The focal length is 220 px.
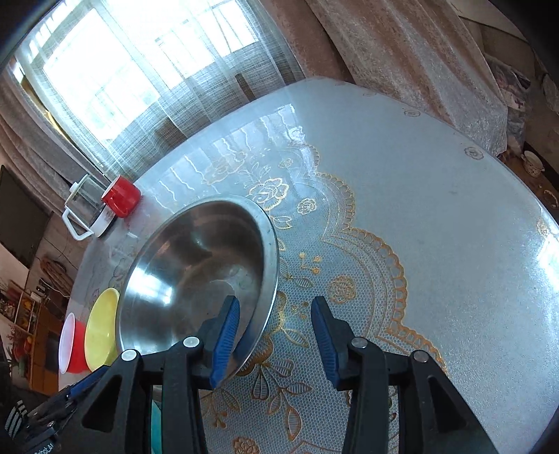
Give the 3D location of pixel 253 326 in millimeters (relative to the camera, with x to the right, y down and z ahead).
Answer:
(-11, 43, 106)

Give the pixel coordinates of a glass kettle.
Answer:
[87, 210]

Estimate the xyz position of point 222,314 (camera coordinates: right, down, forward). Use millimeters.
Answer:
(-25, 34, 97)

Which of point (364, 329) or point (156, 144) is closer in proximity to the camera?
point (364, 329)

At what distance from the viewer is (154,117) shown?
0.729 meters

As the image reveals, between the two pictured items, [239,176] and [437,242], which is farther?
[239,176]

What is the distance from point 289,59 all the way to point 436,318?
0.926 m

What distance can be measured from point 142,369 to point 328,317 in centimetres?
8.4

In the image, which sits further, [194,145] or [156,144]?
[156,144]

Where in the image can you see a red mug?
(122, 201)

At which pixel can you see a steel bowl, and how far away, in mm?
[196,272], 206 mm

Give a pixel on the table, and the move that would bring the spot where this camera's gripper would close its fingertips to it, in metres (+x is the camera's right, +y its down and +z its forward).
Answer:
(437, 244), offset (0.125, -0.036, 0.003)

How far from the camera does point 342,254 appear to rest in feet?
0.545

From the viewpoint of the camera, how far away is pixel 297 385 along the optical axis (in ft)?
0.405

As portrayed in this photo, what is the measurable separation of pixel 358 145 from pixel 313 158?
0.062 meters

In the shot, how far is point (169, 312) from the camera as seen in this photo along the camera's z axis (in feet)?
0.620

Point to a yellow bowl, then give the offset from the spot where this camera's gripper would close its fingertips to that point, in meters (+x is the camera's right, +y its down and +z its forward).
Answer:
[101,328], offset (-0.254, 0.088, 0.090)

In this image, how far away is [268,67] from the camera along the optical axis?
651 mm

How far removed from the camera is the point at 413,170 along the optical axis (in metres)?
0.178

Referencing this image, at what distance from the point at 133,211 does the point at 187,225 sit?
379 mm

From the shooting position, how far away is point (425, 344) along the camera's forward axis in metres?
0.102

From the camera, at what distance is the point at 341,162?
22.7 centimetres
